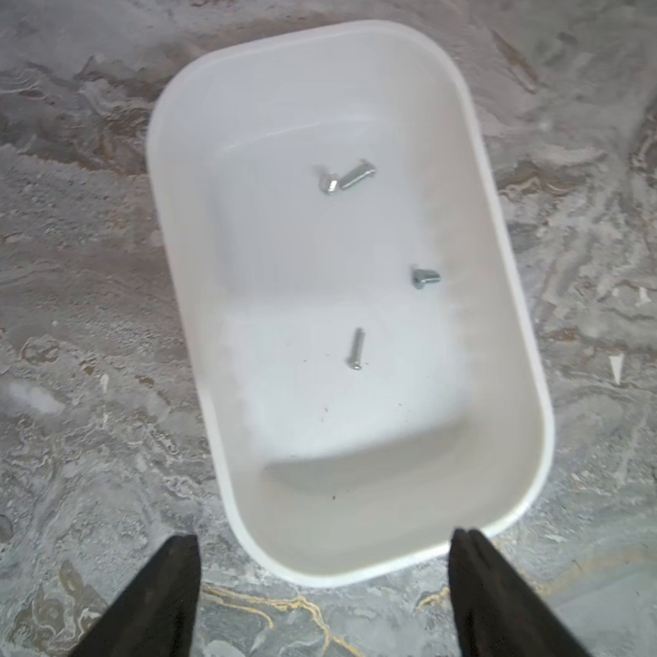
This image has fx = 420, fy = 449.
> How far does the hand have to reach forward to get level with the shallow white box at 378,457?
Looks like 5in.
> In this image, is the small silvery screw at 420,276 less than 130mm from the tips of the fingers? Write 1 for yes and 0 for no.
0
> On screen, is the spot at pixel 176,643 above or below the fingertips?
The spot at pixel 176,643 appears below the fingertips in the picture.
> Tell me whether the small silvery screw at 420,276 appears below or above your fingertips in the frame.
The small silvery screw at 420,276 appears above the fingertips in the frame.
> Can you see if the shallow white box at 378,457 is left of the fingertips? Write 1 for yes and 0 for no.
0
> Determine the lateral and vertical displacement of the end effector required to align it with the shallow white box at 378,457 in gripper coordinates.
It's 1in right and 4in down.
